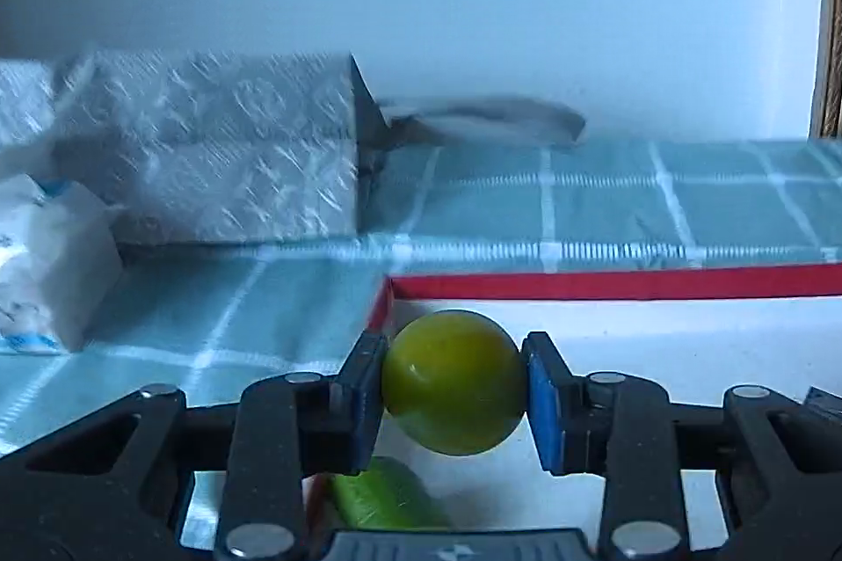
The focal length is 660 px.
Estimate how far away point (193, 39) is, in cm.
70.2
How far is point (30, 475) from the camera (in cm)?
6.1
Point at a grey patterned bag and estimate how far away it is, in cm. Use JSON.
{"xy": [209, 145], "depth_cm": 41.3}
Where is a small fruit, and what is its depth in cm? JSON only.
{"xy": [453, 375], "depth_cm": 12.6}
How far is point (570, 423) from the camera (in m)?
0.099
